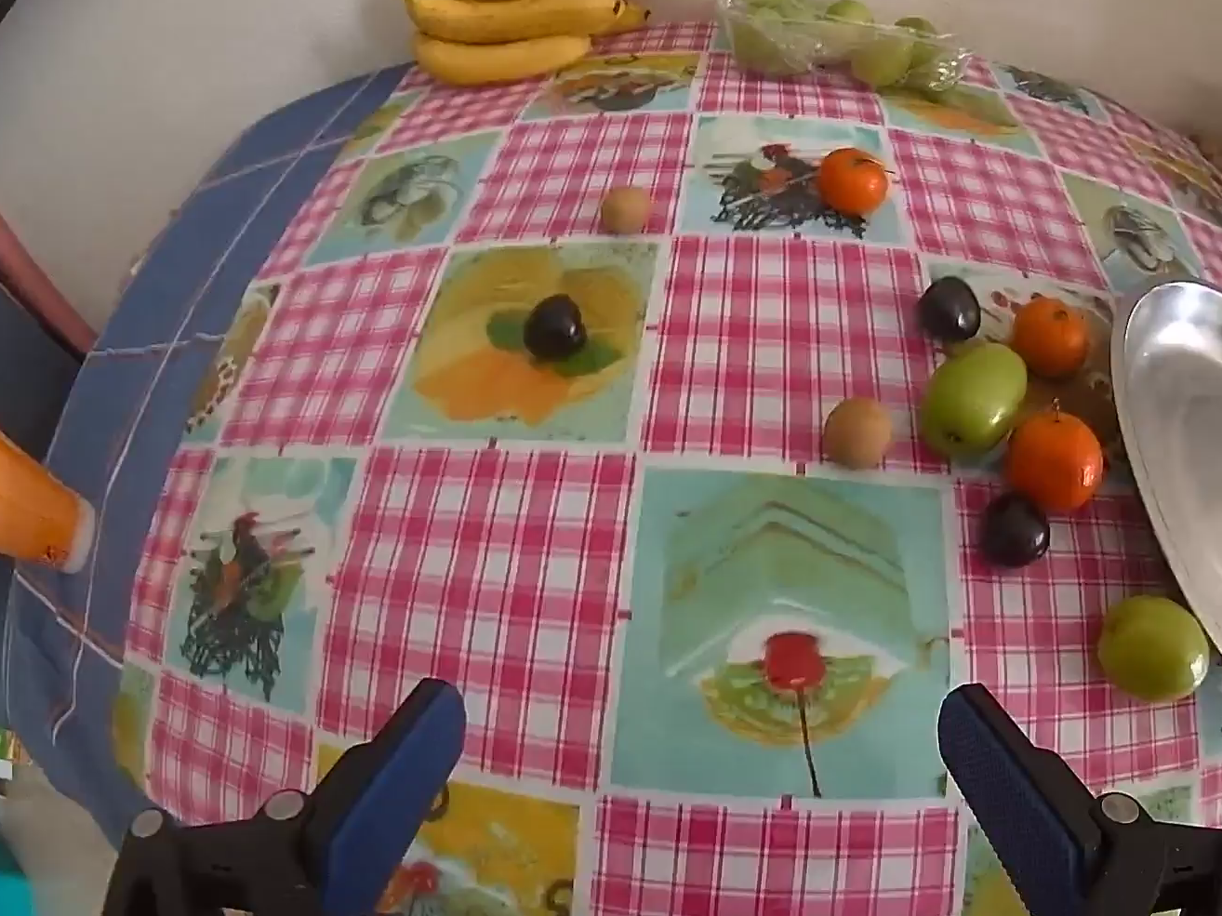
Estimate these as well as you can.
For the small brown round fruit located at (860, 430) to have a smaller x coordinate than the green fruit located at (1154, 648), which way must the x-axis increase across the image: left or right?
(A) right
(B) left
Answer:
A
To get the small brown round fruit located at (860, 430) sliding away from the green fruit located at (1154, 648), which side of it do I hit, left or right, camera view?
(A) right
(B) left
Answer:
A
Sweeping your gaze down the frame from its upper edge, which would you notice first, the green fruit located at (1154, 648) or the small brown round fruit located at (860, 430)?
(A) the green fruit
(B) the small brown round fruit
Answer:
B
